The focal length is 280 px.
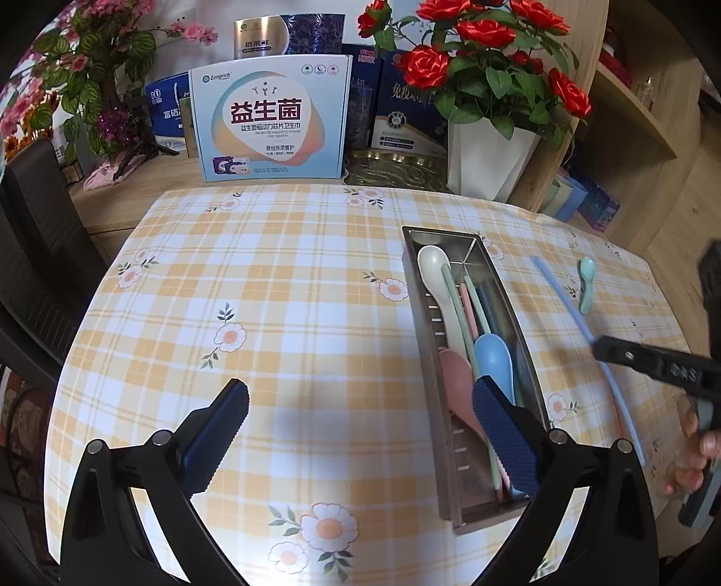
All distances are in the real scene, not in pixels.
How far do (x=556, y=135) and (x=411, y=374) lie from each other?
373mm

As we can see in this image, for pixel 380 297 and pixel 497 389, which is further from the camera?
pixel 380 297

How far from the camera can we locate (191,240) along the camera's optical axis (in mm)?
304

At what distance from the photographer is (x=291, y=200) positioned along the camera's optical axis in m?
0.376

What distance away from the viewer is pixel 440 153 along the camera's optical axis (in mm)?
608

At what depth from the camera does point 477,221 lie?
0.398 m

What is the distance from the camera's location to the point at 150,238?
302 millimetres

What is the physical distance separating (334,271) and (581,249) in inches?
19.74

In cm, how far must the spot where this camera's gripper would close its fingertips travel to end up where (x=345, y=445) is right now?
9.2

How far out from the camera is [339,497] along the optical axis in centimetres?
15.9

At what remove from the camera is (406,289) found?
290 millimetres

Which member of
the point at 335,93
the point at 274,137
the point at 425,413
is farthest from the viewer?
the point at 274,137

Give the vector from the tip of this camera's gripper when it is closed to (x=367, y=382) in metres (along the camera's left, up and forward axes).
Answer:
(-0.007, -0.033, 0.089)

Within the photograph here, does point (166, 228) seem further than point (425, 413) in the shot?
Yes

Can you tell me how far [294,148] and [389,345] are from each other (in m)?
0.382

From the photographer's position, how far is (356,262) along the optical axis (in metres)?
0.307

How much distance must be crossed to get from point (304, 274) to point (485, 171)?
1.146ft

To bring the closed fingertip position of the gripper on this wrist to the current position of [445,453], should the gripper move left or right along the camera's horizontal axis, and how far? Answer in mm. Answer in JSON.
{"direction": "right", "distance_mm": 57}

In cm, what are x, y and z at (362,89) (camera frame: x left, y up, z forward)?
(-0.9, 42.3, 44.1)

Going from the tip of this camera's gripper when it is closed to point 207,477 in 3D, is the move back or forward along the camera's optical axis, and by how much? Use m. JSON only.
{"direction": "back", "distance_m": 0.067}

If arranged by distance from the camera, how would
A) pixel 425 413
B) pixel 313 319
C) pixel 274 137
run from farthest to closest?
pixel 274 137
pixel 313 319
pixel 425 413

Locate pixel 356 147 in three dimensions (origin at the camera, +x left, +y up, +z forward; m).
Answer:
(0.006, 0.343, 0.561)

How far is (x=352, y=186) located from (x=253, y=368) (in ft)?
1.061

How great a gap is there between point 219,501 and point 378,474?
12.0 centimetres

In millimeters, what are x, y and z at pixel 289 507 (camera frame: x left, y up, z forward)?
(48, -145, 150)

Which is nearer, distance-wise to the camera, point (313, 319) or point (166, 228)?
point (313, 319)

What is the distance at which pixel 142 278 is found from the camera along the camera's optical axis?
0.257 meters
